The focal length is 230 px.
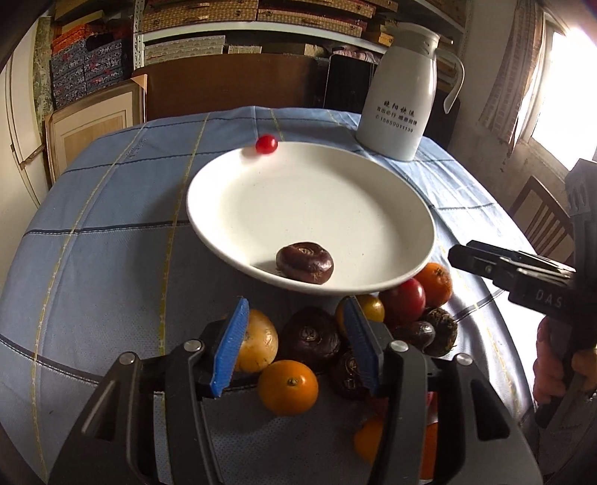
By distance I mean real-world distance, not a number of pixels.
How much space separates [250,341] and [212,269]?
0.09 meters

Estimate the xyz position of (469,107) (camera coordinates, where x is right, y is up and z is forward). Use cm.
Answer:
(113.9, 89.9, 96.2)

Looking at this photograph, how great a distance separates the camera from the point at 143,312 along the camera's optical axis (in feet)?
0.50

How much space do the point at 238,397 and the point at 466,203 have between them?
18.29 inches

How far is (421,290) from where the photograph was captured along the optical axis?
15.8 centimetres

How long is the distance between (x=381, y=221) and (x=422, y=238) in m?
0.06

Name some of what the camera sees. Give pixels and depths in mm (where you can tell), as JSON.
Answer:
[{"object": "cherry tomato", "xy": [266, 144], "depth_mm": 278}, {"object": "dark water chestnut", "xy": [305, 262]}, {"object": "yellow fruit", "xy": [258, 341], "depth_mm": 127}, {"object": "red tomato", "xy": [403, 300], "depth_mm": 155}, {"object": "white plate", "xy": [310, 194], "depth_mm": 272}, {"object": "wooden chair", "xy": [541, 216]}]

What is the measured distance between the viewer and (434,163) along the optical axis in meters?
0.44

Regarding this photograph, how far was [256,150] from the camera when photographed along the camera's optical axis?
28.4 centimetres

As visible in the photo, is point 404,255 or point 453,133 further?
point 453,133

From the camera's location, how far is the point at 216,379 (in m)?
0.06

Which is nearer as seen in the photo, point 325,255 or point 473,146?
point 325,255

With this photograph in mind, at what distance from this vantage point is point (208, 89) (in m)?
0.83

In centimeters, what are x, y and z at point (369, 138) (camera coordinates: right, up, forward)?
(15.1, 21.6, 41.2)

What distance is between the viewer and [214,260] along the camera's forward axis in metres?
0.20

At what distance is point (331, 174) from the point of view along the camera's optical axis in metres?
0.31

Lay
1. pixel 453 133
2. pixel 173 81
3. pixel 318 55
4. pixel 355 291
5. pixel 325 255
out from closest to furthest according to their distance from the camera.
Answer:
pixel 355 291 < pixel 325 255 < pixel 173 81 < pixel 318 55 < pixel 453 133

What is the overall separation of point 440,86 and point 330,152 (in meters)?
1.46
